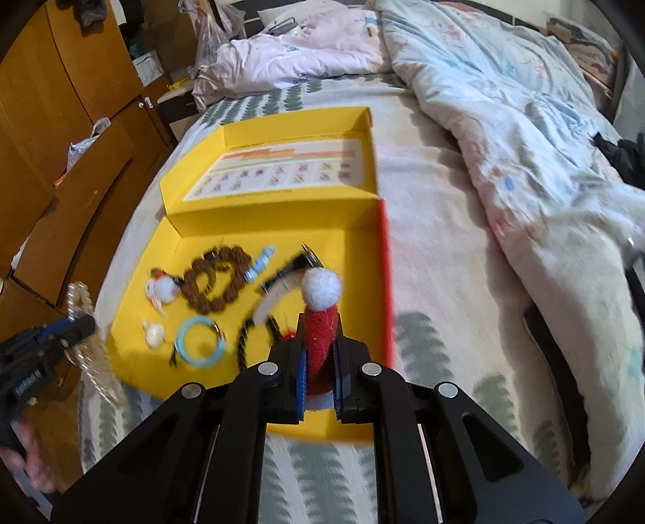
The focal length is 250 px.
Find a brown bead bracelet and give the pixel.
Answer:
(217,286)

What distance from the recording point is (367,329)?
0.244m

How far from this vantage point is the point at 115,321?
0.241 meters

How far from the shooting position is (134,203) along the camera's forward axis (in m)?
1.008

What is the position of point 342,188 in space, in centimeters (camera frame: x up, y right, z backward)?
(8.9, 3.0, -30.6)

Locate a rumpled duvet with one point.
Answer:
(524, 120)

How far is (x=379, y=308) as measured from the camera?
0.842ft

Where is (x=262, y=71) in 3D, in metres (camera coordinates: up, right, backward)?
(0.584, -0.174, -0.603)

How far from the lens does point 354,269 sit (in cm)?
29.1

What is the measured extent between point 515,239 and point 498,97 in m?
0.572

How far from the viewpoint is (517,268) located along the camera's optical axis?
239 mm

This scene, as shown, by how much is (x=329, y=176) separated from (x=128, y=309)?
33.6 centimetres

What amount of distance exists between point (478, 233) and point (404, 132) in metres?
0.277

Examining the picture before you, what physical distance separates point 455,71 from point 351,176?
24.36 inches

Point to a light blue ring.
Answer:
[200,341]

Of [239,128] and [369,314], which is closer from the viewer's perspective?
[369,314]

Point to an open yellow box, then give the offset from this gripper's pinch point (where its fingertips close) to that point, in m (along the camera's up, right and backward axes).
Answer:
(133, 306), offset (-0.029, -0.258, -0.146)

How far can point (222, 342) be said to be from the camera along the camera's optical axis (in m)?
0.251

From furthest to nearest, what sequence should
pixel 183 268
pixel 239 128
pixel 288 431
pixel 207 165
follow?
1. pixel 239 128
2. pixel 207 165
3. pixel 183 268
4. pixel 288 431

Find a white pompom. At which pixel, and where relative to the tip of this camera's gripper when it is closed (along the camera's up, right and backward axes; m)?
(321, 306), offset (0.020, 0.000, 0.044)

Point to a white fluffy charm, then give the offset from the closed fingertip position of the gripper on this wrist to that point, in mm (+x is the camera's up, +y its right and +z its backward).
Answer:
(163, 288), offset (-3, -208, -157)

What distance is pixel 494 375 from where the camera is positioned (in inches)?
7.81

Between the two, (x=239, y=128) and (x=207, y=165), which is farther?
(x=239, y=128)
